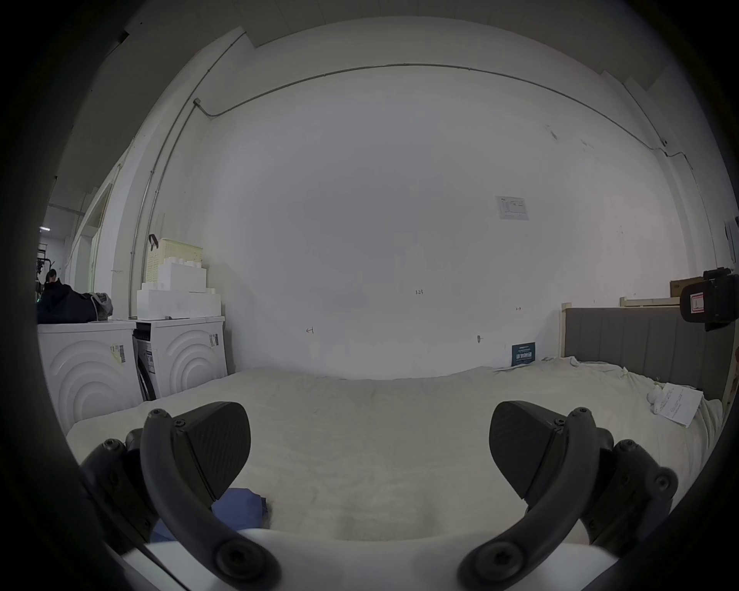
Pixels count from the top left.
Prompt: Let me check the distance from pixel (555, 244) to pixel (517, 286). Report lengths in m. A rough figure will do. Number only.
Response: 0.5

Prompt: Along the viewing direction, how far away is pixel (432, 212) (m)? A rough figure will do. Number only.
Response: 1.2

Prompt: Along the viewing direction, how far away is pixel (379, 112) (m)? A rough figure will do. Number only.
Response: 1.3

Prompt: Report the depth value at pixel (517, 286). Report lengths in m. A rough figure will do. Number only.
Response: 1.1

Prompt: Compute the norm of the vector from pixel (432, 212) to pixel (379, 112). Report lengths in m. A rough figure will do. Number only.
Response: 1.0

